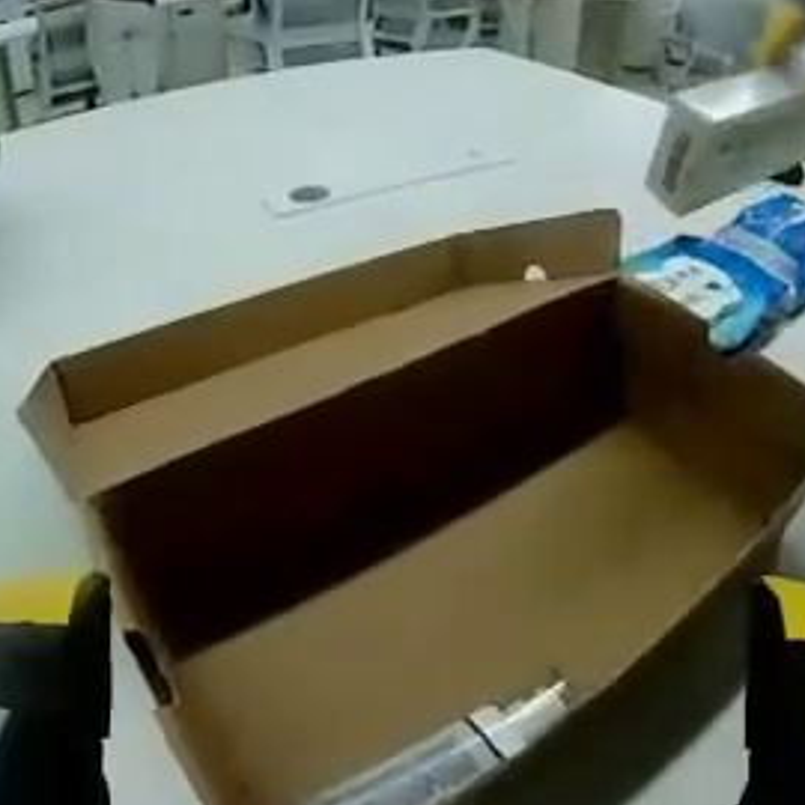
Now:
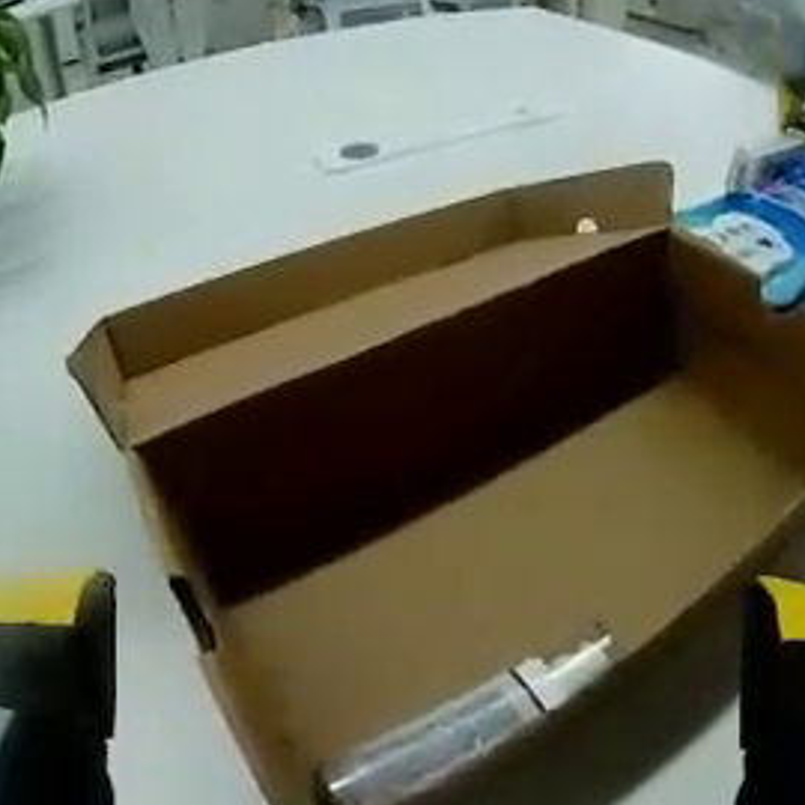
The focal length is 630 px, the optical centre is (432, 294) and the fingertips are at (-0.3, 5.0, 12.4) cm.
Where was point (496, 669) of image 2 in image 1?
[452, 717]
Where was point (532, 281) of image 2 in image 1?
[482, 331]
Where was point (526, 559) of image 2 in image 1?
[479, 606]
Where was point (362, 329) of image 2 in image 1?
[313, 379]
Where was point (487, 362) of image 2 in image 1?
[437, 411]
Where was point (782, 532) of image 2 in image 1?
[735, 577]
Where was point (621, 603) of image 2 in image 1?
[576, 650]
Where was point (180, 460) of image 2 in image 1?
[132, 512]
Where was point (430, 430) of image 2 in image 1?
[381, 480]
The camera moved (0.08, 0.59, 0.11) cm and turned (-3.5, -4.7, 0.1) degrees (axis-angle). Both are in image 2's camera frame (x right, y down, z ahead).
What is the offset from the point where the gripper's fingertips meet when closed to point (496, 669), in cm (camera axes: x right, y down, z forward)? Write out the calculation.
Same point in image 1: (452, 717)
Lens distortion: too large to triangulate
Estimated depth ≈ 22.1 cm
Right of the camera ≈ 2.6 cm
Down from the camera ≈ 15.1 cm
From the fingertips = (right, down, depth) - fingertips = (2.6, 15.1, 22.1) - (-0.3, 5.0, 12.4) = (2.9, 10.1, 9.7) cm
Between the fingers? no
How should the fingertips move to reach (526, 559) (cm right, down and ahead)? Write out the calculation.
Same point in image 1: (479, 606)
Lens distortion: too large to triangulate
Estimated depth ≈ 26.4 cm
Right of the camera ≈ 4.2 cm
Down from the camera ≈ 11.9 cm
From the fingertips = (right, down, depth) - fingertips = (4.2, 11.9, 26.4) - (-0.3, 5.0, 12.4) = (4.5, 6.9, 14.0) cm
Between the fingers? no
